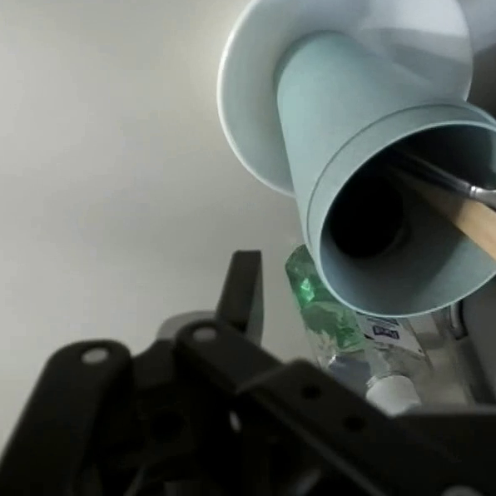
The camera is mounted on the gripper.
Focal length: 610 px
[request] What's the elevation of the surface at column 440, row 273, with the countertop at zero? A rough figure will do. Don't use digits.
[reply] fourteen centimetres
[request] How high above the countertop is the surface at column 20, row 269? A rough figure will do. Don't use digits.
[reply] zero centimetres
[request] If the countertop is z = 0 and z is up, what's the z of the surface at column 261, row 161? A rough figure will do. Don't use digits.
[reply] three centimetres
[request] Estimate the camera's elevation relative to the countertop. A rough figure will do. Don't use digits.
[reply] thirty-one centimetres
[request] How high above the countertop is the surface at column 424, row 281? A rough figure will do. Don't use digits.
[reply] fourteen centimetres
